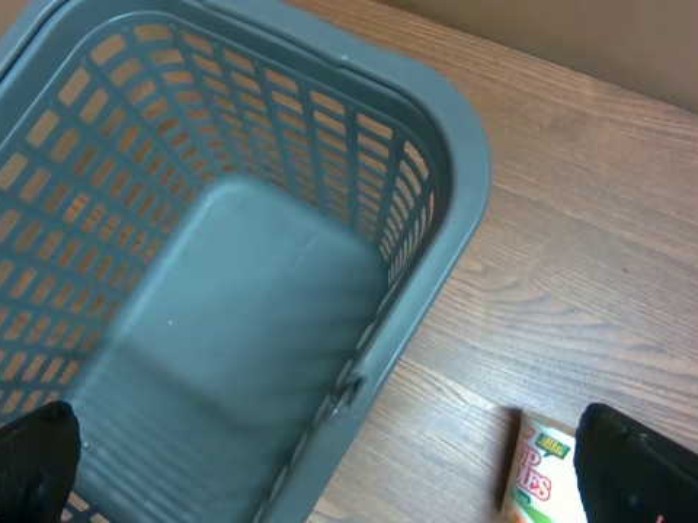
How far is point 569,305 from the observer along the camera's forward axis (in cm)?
49.6

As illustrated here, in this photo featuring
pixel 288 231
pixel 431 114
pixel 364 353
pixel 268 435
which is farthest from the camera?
pixel 288 231

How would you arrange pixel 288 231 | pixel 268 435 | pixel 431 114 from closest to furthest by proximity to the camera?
pixel 431 114, pixel 268 435, pixel 288 231

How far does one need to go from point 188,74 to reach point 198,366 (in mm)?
286

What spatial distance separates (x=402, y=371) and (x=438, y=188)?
0.278 meters

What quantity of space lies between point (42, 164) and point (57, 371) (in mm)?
234

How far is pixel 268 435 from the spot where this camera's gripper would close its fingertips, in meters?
0.399

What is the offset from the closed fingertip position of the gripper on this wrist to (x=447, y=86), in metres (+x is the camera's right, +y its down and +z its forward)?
(0.057, -0.124, 0.151)

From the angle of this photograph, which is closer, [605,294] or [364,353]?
[364,353]

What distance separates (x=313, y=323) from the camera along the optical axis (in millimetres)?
487

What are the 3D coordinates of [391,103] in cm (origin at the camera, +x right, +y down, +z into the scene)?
(2.3, -8.6, 25.8)

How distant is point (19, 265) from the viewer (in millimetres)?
330

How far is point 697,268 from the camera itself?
49.8cm

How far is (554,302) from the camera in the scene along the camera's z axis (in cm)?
49.7

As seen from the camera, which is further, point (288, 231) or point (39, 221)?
point (288, 231)

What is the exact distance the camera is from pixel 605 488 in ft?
0.249

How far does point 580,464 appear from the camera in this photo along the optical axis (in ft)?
0.272

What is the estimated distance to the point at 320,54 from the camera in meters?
0.255

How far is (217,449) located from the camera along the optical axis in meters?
0.461

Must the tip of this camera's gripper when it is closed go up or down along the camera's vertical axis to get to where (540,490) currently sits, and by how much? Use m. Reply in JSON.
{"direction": "down", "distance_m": 0.161}

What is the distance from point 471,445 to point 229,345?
0.263 m

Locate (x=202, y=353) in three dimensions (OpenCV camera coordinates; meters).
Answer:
(-0.154, 0.097, 0.486)

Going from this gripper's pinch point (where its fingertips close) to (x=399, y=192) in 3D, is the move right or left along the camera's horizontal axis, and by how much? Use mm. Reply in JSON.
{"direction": "right", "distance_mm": 41}

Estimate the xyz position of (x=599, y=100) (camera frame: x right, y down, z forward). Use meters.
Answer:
(0.283, -0.182, 0.548)

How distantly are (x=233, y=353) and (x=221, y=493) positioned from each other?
0.135m

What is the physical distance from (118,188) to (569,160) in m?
0.465
